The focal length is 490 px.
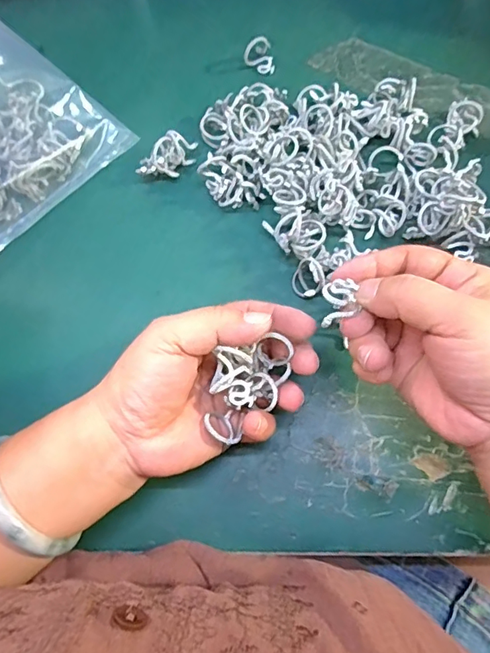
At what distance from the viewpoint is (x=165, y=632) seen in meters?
0.176

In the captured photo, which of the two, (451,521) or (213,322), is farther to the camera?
(451,521)

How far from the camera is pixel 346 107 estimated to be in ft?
1.154

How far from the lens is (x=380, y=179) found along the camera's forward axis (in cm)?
34.3

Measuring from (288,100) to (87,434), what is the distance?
27.4 centimetres

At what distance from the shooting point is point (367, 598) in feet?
0.660

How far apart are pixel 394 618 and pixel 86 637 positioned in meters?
0.118

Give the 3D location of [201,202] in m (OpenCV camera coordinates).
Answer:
(-0.031, -0.089, 0.350)

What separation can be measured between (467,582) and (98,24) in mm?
541

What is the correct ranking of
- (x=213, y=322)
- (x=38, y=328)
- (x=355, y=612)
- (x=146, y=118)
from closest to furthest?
(x=355, y=612) < (x=213, y=322) < (x=38, y=328) < (x=146, y=118)

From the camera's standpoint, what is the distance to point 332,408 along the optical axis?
30.2 cm

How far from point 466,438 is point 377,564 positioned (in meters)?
0.230

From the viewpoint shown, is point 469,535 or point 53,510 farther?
point 469,535

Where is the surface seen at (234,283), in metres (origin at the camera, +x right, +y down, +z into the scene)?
(-0.007, -0.029, 0.332)

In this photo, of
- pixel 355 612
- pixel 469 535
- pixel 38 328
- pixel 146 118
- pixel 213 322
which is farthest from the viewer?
pixel 146 118

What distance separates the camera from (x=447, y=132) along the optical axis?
1.133ft

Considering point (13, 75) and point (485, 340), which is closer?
point (485, 340)

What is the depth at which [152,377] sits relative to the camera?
0.747ft

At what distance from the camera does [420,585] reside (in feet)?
1.283

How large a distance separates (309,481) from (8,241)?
0.256 meters

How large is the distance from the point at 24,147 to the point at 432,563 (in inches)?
17.64

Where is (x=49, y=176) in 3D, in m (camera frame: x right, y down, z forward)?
(-0.142, -0.109, 0.354)

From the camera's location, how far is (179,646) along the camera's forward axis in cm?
17.2
